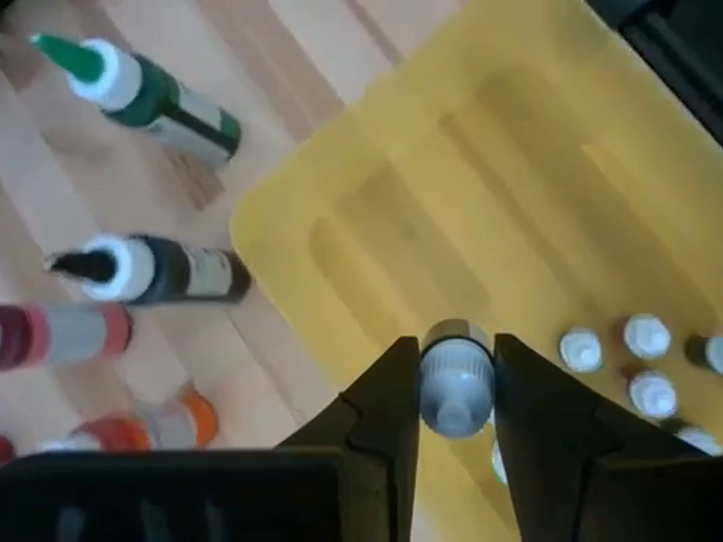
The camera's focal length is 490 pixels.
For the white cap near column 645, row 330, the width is 0.020 m.
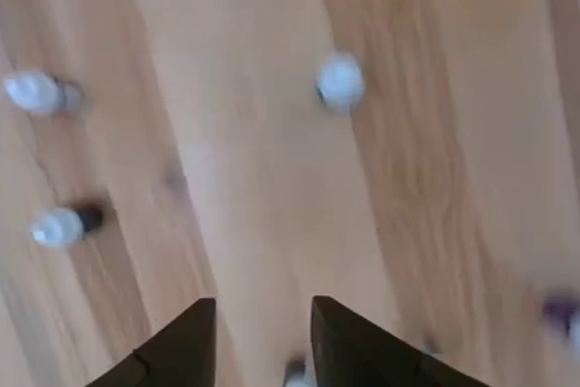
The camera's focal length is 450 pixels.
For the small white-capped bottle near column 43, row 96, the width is 0.019 m.
